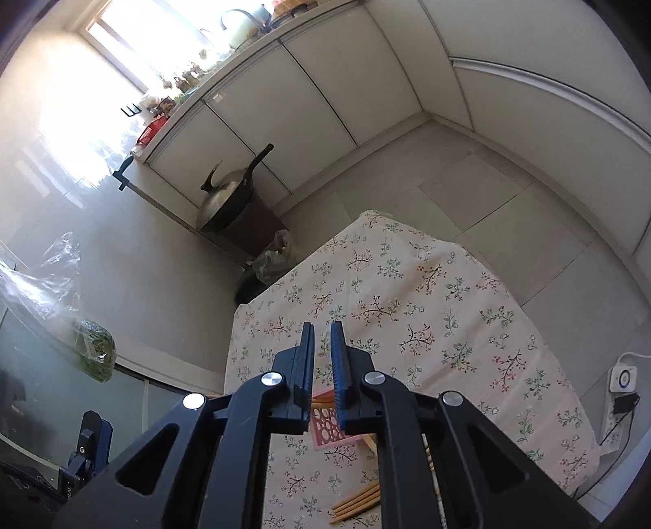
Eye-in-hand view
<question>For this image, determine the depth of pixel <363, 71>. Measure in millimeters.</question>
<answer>about 826 mm</answer>
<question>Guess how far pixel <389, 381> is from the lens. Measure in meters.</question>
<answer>about 0.074 m</answer>
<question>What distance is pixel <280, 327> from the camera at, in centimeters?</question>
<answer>about 51.5 cm</answer>
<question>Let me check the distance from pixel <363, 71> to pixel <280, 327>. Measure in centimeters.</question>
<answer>about 105.9 cm</answer>
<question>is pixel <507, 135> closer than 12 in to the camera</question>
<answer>no</answer>
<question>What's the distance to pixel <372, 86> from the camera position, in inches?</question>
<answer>about 34.8 in</answer>
